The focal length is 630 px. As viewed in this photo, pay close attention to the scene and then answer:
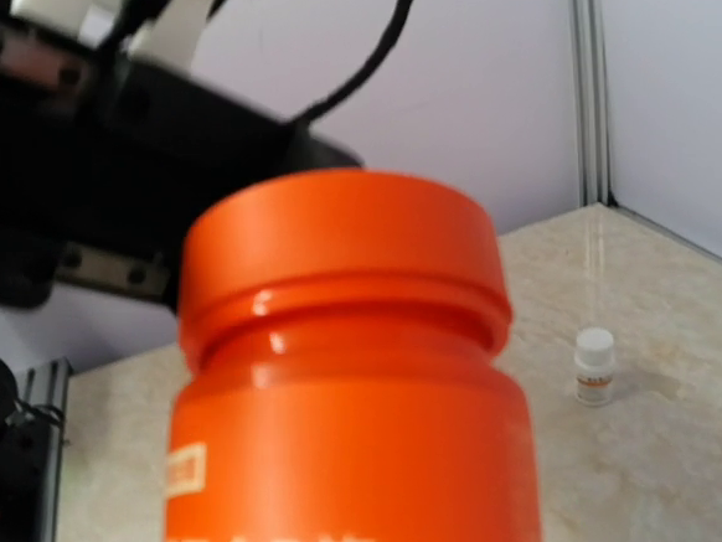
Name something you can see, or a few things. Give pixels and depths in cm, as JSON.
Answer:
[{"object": "tiny white bottle", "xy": [594, 366], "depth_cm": 47.7}]

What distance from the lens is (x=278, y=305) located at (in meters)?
0.071

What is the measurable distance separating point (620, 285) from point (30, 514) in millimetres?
607

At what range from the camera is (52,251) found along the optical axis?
136 millimetres

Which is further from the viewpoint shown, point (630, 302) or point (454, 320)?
point (630, 302)

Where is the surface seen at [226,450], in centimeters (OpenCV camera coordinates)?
(-1.4, 1.9, 6.5)

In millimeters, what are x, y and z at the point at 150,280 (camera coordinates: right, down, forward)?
(-58, 3, 170)

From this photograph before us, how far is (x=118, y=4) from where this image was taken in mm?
146

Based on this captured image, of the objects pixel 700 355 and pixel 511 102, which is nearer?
pixel 700 355

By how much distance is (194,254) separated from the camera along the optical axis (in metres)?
0.084

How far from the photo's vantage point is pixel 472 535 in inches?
2.43

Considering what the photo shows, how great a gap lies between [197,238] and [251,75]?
0.620 meters

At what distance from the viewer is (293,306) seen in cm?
7.0

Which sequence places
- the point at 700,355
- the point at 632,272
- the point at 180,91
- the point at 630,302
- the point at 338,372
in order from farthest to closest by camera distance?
the point at 632,272, the point at 630,302, the point at 700,355, the point at 180,91, the point at 338,372

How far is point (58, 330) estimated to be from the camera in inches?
27.63

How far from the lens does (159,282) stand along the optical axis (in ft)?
0.564

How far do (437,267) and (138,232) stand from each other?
103 mm

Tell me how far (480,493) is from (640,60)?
2.591 feet
